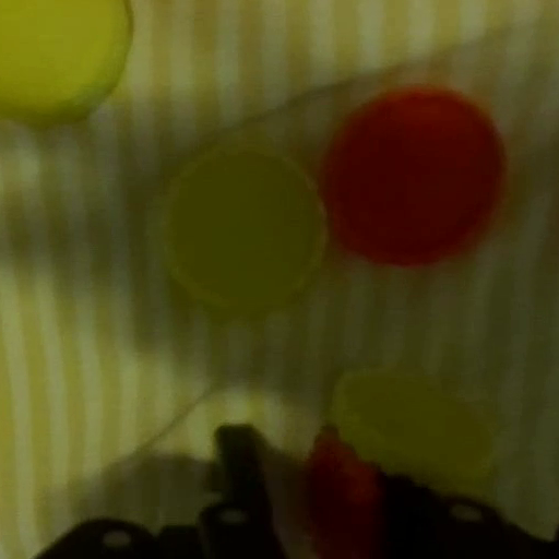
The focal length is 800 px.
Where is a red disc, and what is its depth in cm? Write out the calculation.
Location: (414, 161)
Opposite edges: (324, 163), (500, 189)
Apparent span = sqrt((500 - 324)^2 + (189 - 163)^2) = 178 px
Actual span: about 3.2 cm
Depth = focal length * actual span / apparent span = 800 * 3.2 / 178 = 14.4 cm
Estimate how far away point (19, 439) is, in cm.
17.3
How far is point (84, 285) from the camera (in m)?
0.16
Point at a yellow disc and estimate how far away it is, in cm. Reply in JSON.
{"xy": [40, 30], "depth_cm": 14.0}
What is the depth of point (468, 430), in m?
0.15
